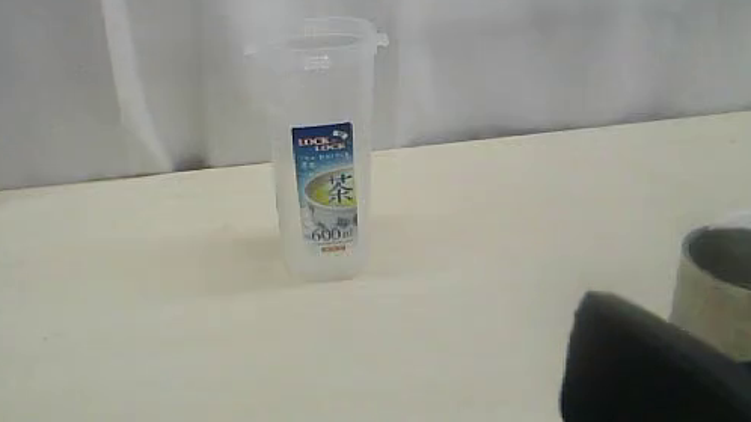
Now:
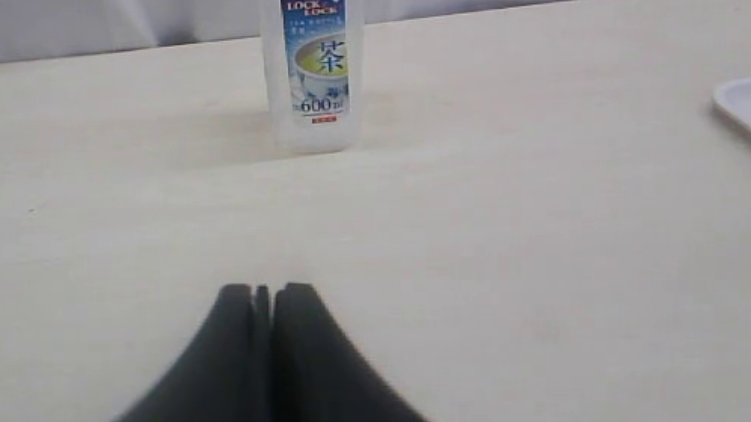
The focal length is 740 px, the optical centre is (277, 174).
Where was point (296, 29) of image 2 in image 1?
[306, 163]
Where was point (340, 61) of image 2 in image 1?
[348, 193]
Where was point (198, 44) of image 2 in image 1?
[212, 169]
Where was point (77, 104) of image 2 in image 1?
[94, 229]
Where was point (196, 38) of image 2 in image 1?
[211, 163]
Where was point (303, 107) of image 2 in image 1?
[314, 237]
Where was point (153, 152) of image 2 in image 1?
[166, 279]
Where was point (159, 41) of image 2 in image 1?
[174, 166]
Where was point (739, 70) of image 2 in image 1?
[738, 200]
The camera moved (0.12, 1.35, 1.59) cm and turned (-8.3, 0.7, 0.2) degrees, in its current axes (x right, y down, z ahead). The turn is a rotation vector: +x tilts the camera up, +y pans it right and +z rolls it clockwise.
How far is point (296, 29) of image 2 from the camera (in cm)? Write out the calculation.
Same point in image 1: (306, 163)
Lens distortion: small
Corrected for the turn = (306, 163) rotated by (8.3, -0.7, -0.2) degrees = (297, 55)
Parallax in y = 55 − 29 = 26 px
Pixels from centre = 55 − 174 = -119 px
Depth = (focal length × move down − pixels from centre × move ahead) ÷ parallax = (740 × 1.35 − (-119) × 1.59) ÷ 26 = (999 − (-189.21)) ÷ 26 = 1188.21 ÷ 26 = 45.7 cm
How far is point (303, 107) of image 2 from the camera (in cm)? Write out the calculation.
Same point in image 1: (314, 237)
Lens distortion: small
Corrected for the turn = (314, 237) rotated by (8.3, -0.7, -0.2) degrees = (305, 129)
Parallax in y = 129 − 107 = 22 px
Pixels from centre = 129 − 174 = -45 px
Depth = (focal length × move down − pixels from centre × move ahead) ÷ parallax = (740 × 1.35 − (-45) × 1.59) ÷ 22 = (999 − (-71.55)) ÷ 22 = 1070.55 ÷ 22 = 48.7 cm
